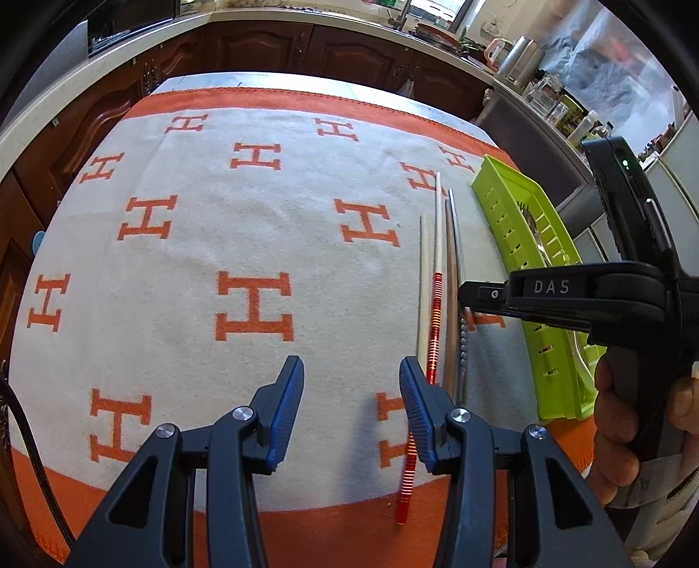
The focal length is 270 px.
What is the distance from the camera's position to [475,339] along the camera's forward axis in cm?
18.7

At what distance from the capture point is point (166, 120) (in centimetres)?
21.1

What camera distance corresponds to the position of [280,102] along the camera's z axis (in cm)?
27.4

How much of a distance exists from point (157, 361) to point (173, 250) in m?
0.075

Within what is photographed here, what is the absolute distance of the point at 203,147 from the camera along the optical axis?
0.664 ft

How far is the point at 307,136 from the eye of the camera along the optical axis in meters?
0.246

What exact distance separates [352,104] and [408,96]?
71.1cm

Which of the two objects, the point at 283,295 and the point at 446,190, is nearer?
the point at 283,295

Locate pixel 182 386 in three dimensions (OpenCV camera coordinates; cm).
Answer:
(-8.9, 4.8, 11.9)

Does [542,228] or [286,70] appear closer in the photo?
[542,228]

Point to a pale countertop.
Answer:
[131, 42]

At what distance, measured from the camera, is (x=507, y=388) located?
0.576ft

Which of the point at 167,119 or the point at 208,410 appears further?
the point at 167,119

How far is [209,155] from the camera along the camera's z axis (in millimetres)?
198

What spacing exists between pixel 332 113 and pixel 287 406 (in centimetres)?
33.6

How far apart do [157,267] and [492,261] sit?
28.2 cm

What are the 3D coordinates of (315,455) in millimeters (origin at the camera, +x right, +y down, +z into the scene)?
(-17, 84, 123)

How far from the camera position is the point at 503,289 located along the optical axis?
150 millimetres

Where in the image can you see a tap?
[402,17]
